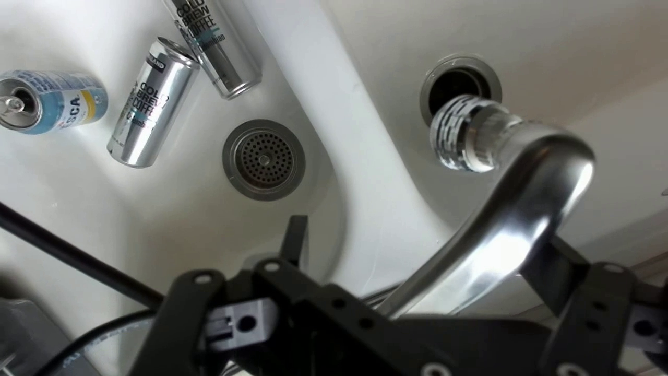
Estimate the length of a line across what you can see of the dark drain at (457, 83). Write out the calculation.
Real size ≈ 10.9 cm
Opposite edges: (419, 96), (495, 72)
Size in the image = √((495 − 419)² + (96 − 72)²) = 80 px
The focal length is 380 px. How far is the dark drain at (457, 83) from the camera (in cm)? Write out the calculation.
Depth = focal length × real size ÷ size in the image = 380 × 10.9 ÷ 80 = 51.8 cm
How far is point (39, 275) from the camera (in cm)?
37.5
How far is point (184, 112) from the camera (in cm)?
51.0
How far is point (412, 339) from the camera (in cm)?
7.7
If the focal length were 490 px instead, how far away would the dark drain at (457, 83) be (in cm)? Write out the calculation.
Depth = focal length × real size ÷ size in the image = 490 × 10.9 ÷ 80 = 66.8 cm
